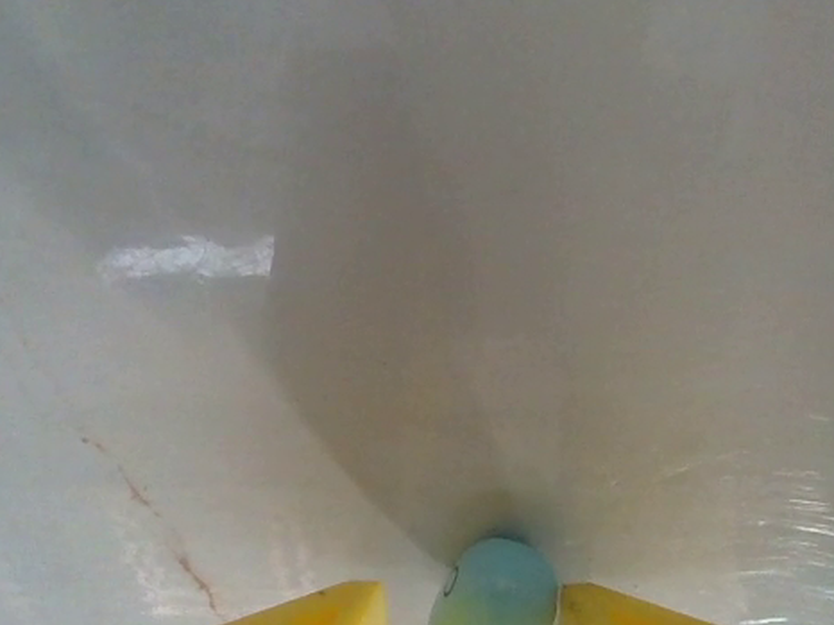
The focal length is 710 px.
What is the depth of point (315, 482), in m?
0.091
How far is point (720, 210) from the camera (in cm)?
6.6
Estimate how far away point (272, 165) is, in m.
0.066
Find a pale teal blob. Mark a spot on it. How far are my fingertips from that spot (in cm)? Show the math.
Where the fingertips would meet: pixel (473, 615), depth ≈ 9.4 cm
Pale teal blob: pixel (496, 606), depth ≈ 8.7 cm
Ahead = object depth − fingertip depth = 8.7 − 9.4 = -0.7 cm
Right of the fingertips ≈ 0.3 cm
Down from the fingertips ≈ -0.4 cm
Straight-line distance = √(ahead² + right² + down²) = √((-0.7)² + 0.3² + (-0.4)²) = 0.9 cm
